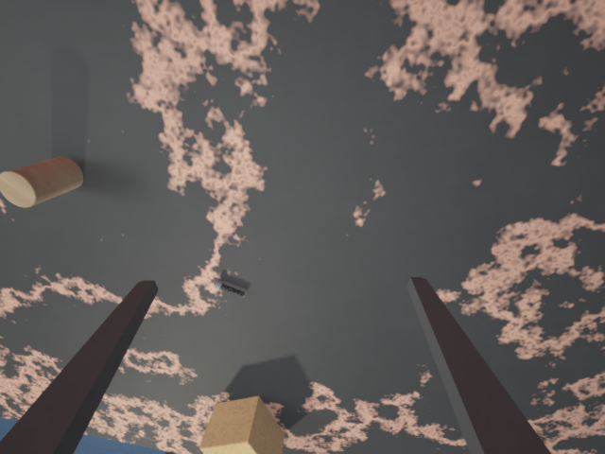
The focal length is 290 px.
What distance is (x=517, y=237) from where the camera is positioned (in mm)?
210

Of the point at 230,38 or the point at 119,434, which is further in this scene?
the point at 119,434

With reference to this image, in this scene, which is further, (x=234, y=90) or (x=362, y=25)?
(x=234, y=90)

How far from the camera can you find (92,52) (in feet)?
0.60

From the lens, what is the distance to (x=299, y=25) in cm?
16.7

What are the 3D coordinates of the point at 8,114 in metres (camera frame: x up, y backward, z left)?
(0.078, -0.205, 0.206)

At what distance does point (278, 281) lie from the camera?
9.71 inches

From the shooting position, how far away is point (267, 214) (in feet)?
0.72

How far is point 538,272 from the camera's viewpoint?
0.22 m

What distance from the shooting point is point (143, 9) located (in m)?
0.17

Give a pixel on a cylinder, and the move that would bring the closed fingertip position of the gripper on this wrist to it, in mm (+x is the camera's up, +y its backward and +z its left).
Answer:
[40,181], offset (51, -73, 160)

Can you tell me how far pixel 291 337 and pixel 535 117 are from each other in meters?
0.24

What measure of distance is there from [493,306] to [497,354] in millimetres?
55

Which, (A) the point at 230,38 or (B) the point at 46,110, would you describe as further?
(B) the point at 46,110

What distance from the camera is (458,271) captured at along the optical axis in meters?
0.23

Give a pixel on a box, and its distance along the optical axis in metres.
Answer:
[242,429], 0.287 metres

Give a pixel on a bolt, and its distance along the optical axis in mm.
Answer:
(228, 288), 249 mm

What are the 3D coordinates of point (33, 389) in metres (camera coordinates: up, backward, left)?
(-0.193, -0.350, 0.321)

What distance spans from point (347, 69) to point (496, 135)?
0.332 ft

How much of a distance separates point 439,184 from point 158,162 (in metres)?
0.20
